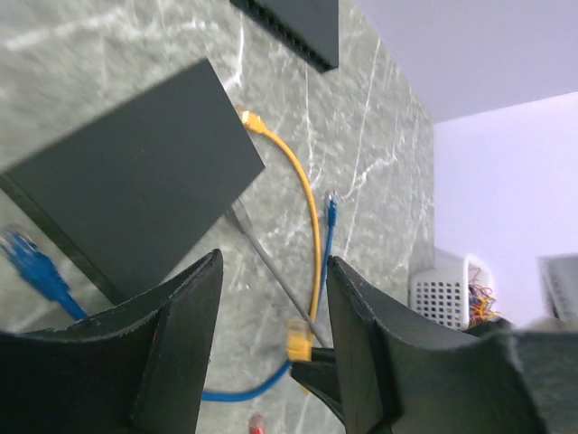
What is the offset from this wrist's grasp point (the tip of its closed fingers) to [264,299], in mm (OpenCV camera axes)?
(-16, 58, 183)

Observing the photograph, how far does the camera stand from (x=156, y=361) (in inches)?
3.07

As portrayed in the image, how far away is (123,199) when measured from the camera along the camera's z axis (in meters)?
0.204

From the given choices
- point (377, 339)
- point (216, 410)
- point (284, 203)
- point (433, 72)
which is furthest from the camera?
point (433, 72)

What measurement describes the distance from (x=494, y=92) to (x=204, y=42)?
691 millimetres

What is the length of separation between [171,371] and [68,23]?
223 mm

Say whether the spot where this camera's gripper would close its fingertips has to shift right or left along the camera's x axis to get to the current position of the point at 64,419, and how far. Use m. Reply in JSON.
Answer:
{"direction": "left", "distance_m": 0.027}

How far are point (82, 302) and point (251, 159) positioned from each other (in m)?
0.160

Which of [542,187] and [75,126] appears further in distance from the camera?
[542,187]

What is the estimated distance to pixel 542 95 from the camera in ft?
2.431

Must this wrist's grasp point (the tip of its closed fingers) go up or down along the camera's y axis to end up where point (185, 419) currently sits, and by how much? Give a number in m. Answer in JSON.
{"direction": "down", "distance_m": 0.040}

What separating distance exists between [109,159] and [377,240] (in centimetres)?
43.0

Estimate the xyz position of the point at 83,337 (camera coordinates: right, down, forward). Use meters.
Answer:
(-0.035, 0.020, 0.060)

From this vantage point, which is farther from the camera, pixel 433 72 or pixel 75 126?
pixel 433 72

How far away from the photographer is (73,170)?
184mm

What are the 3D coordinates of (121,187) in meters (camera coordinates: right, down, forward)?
(-0.096, -0.018, 0.204)

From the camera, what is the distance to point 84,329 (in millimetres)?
69

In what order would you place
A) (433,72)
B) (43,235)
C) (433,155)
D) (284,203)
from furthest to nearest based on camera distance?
(433,155), (433,72), (284,203), (43,235)

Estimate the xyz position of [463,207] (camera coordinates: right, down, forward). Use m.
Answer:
(0.402, -0.027, 0.803)

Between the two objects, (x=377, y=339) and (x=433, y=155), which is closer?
(x=377, y=339)

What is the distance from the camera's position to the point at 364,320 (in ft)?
0.268

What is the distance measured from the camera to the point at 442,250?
0.809 meters

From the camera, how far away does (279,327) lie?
0.347m

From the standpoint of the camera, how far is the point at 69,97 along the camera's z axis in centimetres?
20.8

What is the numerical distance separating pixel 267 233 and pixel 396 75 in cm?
48.7

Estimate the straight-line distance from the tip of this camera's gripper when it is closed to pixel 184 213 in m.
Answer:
0.111

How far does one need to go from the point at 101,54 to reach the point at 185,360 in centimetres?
21.3
